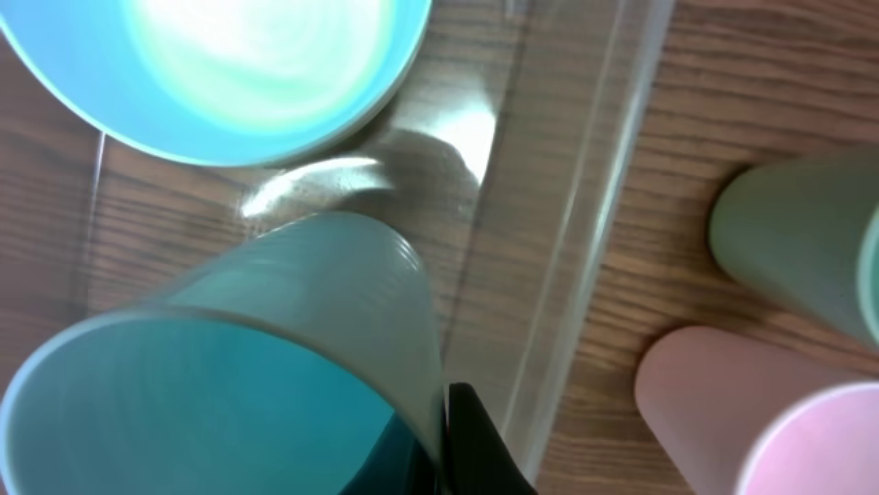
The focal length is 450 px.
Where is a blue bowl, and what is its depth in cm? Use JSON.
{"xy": [230, 84], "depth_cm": 16.1}
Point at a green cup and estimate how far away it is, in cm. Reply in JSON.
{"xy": [794, 222], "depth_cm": 15.0}
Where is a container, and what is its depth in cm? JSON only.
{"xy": [484, 165], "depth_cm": 19.7}
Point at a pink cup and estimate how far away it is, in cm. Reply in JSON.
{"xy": [761, 417], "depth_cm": 13.2}
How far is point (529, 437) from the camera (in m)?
0.218
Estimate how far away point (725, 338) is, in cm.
18.2
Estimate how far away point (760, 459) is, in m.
0.129
